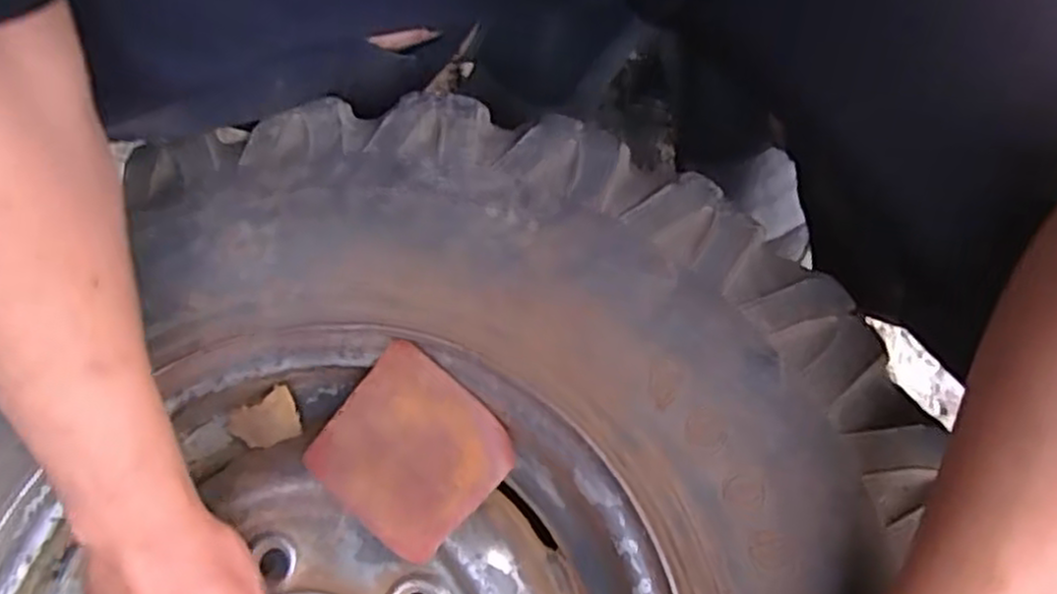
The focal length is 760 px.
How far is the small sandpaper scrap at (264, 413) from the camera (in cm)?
51.5
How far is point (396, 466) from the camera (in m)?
0.458
